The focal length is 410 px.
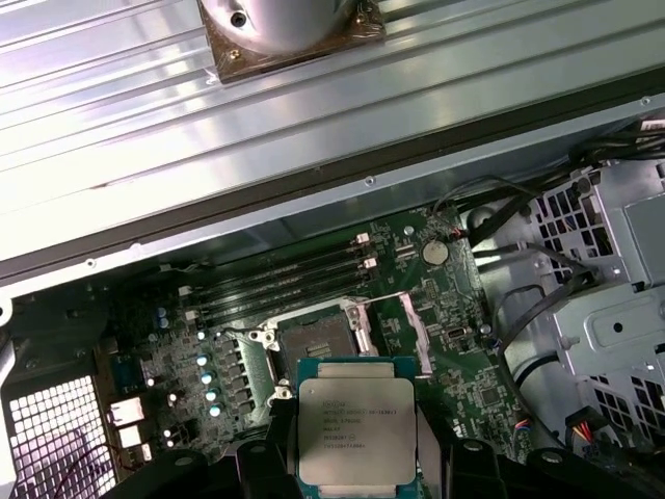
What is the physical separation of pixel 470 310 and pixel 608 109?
18.2 centimetres

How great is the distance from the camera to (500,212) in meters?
0.349

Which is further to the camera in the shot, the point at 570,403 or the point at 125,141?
the point at 125,141

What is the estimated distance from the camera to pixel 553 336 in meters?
0.260

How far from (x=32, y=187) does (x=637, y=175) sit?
488 millimetres

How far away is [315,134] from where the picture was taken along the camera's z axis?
1.229 ft

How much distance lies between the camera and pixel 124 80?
38.6 cm

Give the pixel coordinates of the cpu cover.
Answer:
(413, 326)

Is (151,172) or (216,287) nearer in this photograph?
(216,287)

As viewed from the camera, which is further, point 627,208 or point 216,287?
point 216,287

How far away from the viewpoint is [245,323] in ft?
1.105

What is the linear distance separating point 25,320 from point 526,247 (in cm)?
35.8

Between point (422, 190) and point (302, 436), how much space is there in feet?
0.614

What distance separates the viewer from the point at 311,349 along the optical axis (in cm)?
33.1

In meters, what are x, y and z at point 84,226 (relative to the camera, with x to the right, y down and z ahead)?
(-0.227, -0.026, 0.373)

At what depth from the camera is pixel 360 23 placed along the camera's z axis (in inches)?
14.67

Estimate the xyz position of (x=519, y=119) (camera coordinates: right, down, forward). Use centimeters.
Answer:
(8.9, -6.5, 19.5)

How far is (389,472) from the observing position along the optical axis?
14.5 centimetres
